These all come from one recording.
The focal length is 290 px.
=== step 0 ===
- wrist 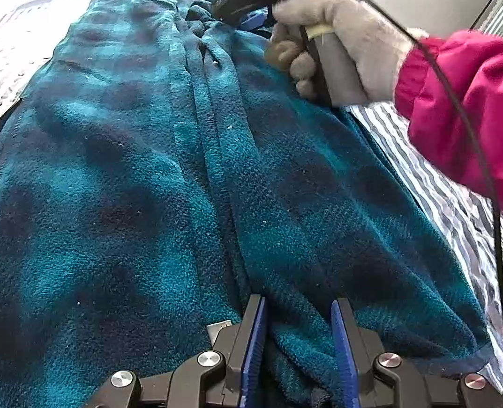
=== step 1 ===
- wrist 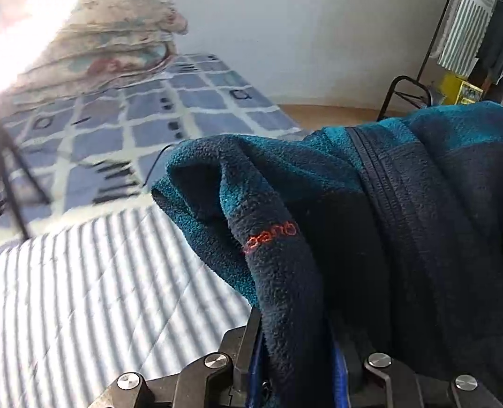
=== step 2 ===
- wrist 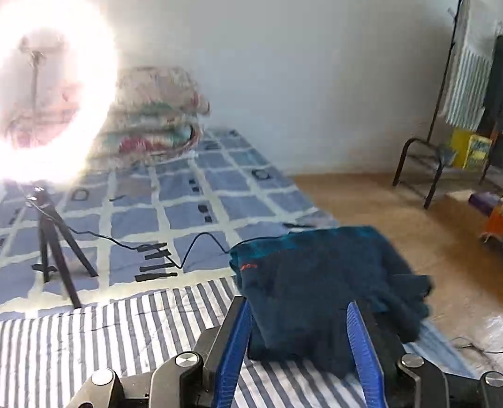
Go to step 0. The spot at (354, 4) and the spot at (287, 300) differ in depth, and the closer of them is the spot at (287, 300).
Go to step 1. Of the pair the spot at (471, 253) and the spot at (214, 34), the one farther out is the spot at (214, 34).
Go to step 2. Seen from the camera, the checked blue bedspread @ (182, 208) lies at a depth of 77.2 cm.
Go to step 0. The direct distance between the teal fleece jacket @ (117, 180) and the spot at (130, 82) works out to 9.3 cm.
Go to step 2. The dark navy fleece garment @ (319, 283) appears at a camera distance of 42.7 cm.
